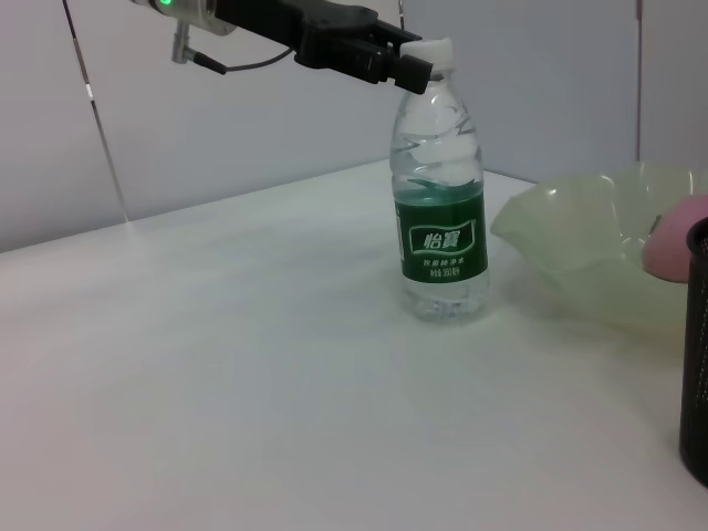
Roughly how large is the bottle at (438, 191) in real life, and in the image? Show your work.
Physical size ≈ 17.9 cm
Opposite edges: (424, 42), (451, 320)
Apparent size = sqrt((451 - 424)^2 + (320 - 42)^2) = 279 px
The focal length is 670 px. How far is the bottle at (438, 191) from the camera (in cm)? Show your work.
Depth = focal length * physical size / apparent size = 670 * 17.9 / 279 = 43.0 cm
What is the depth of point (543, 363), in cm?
39.6
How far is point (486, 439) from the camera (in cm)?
33.6
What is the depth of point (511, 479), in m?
0.31
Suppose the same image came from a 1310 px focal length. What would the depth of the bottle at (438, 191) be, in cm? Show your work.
Depth = focal length * physical size / apparent size = 1310 * 17.9 / 279 = 84.0 cm
